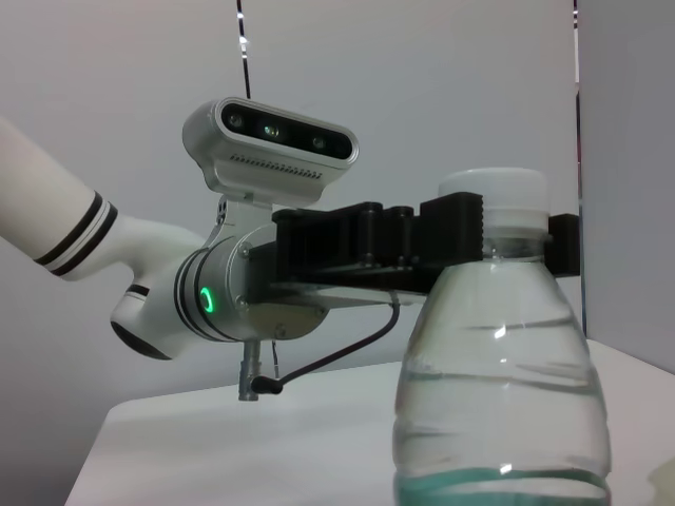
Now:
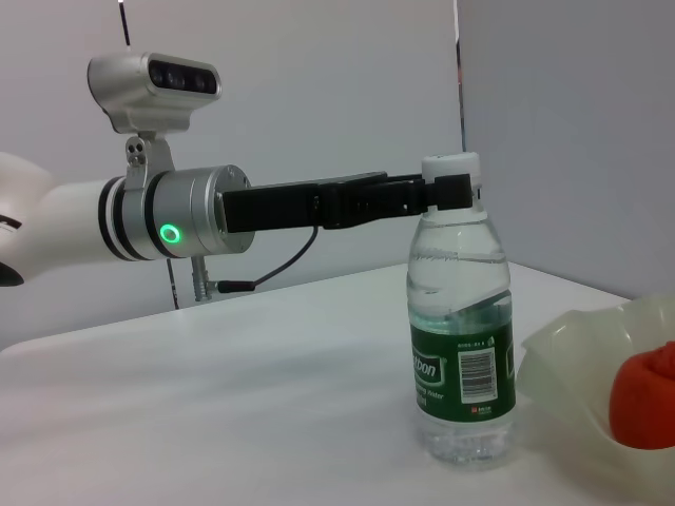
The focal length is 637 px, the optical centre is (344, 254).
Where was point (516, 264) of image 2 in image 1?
[636, 359]
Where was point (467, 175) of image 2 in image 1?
moved
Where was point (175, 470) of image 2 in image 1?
out of view
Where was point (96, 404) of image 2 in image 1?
[194, 482]
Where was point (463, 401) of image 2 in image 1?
out of view
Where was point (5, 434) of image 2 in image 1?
out of view
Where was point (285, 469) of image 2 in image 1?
out of view
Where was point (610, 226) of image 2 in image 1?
out of view
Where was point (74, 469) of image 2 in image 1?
out of view
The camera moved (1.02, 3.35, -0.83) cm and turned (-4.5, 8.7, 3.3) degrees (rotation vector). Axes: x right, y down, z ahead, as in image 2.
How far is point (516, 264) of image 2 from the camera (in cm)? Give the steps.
Same point in image 1: (636, 359)
Lens distortion: small
Corrected for the turn = (636, 359) rotated by (4.5, -8.7, -3.3) degrees = (528, 291)
Shift in y = 291 - 264 = 27 px
Pixels from centre = 291 - 254 = 37 px
Depth = (focal length × move down - pixels from centre × move ahead) / shift = (637 × 3.35 - 37 × (-0.83)) / 27 = (2133.95 - (-30.71)) / 27 = 2164.66 / 27 = 80.2 cm
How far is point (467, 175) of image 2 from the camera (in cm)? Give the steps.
Same point in image 1: it moved, so can't triangulate
Depth ≈ 34.6 cm
